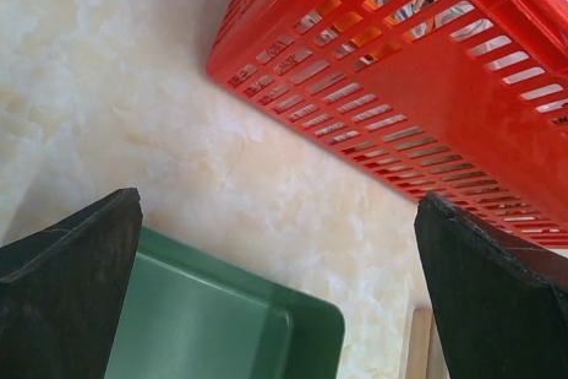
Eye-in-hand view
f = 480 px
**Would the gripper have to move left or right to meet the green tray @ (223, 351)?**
left

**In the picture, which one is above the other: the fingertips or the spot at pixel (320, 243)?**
the fingertips

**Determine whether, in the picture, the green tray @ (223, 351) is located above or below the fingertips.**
below

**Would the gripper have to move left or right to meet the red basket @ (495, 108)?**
right

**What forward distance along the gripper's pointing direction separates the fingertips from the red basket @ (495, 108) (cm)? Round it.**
roughly 12 cm

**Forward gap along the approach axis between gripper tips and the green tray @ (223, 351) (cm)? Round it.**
roughly 2 cm

